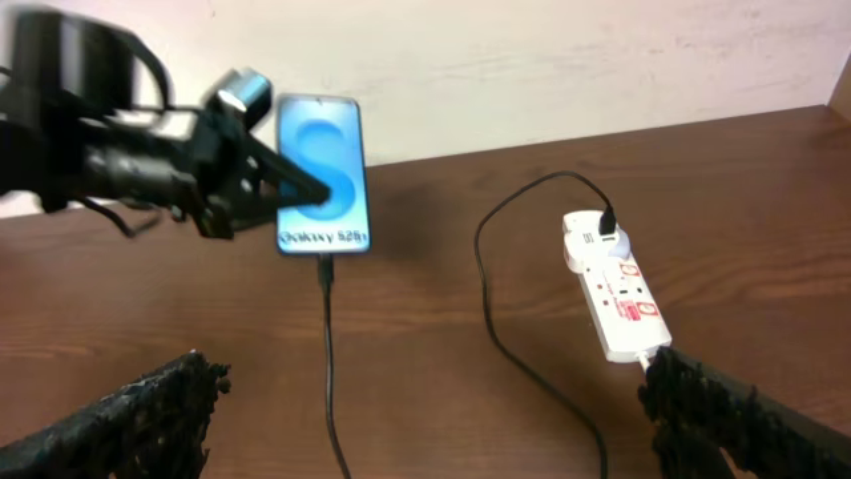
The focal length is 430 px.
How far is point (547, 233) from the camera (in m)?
0.584
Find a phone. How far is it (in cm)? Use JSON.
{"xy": [321, 139], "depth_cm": 37.1}
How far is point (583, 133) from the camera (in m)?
0.715
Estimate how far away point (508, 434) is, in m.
0.411
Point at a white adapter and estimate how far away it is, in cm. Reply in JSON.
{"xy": [633, 333], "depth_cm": 42.9}
